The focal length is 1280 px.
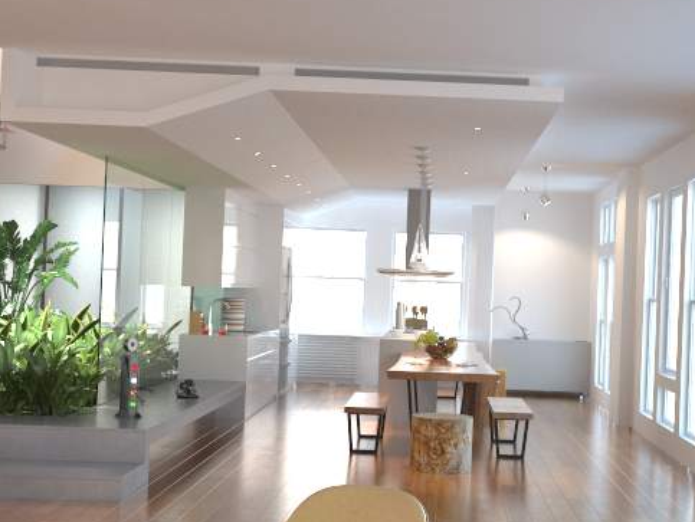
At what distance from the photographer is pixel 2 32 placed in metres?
7.46

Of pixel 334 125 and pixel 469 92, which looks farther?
pixel 334 125

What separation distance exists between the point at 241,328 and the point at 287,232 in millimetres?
1619

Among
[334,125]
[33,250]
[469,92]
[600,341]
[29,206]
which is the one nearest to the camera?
[469,92]

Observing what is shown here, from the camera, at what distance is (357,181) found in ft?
47.4

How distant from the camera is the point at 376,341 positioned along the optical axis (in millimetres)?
17710

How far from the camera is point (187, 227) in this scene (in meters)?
12.8

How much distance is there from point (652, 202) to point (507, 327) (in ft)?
16.0

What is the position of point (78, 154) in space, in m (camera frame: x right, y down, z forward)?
(-2.74, -1.09, 13.45)

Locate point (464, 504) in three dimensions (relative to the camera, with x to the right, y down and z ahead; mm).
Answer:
(735, 1533, 7993)

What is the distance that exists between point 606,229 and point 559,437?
4.89 meters

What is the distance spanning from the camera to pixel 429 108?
8322 mm

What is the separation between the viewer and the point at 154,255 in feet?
38.0

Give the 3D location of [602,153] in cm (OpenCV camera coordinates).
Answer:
(242, -103, 1198)

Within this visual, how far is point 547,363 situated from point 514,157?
6.08 metres

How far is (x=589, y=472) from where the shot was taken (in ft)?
31.3

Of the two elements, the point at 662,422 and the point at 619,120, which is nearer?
the point at 619,120

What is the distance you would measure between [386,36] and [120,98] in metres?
1.97

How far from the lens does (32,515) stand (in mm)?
7298

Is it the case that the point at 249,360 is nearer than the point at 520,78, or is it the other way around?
the point at 520,78

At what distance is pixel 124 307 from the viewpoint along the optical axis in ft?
34.7

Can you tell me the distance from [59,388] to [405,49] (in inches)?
152

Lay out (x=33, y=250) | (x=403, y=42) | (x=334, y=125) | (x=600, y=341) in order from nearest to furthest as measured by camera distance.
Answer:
(x=403, y=42), (x=334, y=125), (x=33, y=250), (x=600, y=341)
